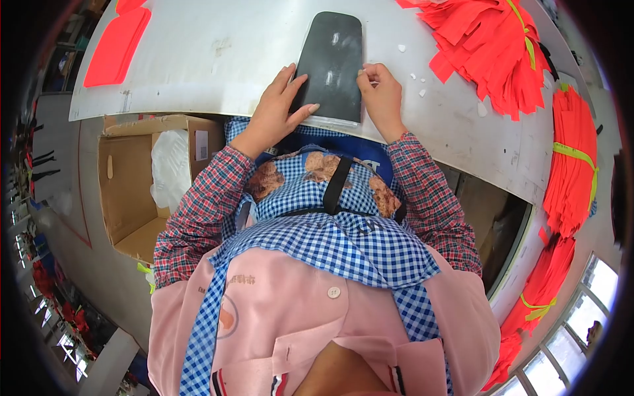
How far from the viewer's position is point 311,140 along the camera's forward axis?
1.754 feet

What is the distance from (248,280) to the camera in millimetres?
160

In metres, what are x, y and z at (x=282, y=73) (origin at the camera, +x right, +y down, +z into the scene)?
(-0.062, -0.227, 0.307)

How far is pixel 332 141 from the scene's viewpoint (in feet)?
1.679

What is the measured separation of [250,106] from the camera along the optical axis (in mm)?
378

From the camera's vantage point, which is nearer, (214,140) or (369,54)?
(369,54)

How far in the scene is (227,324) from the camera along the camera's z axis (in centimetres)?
13.3

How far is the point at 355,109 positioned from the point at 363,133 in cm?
6.9

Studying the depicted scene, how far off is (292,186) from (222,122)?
0.877 feet

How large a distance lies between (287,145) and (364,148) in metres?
0.196

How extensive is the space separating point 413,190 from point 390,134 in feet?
0.328

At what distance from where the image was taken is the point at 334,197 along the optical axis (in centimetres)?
31.3

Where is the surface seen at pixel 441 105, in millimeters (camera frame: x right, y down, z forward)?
(295, -227, 378)

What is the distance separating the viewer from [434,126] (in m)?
0.398

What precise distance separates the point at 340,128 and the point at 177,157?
0.549 m

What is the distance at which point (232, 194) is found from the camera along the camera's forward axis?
32.5 centimetres

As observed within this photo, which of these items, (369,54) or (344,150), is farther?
(344,150)

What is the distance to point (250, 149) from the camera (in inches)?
12.02

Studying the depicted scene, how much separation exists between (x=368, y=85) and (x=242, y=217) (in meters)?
0.331

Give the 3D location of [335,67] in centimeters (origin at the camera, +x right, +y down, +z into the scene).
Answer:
(3.5, -25.4, 32.8)

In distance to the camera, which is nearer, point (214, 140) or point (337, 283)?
point (337, 283)

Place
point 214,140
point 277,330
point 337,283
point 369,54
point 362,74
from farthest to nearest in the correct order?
1. point 214,140
2. point 369,54
3. point 362,74
4. point 337,283
5. point 277,330

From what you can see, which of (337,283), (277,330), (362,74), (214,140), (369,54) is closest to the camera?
(277,330)
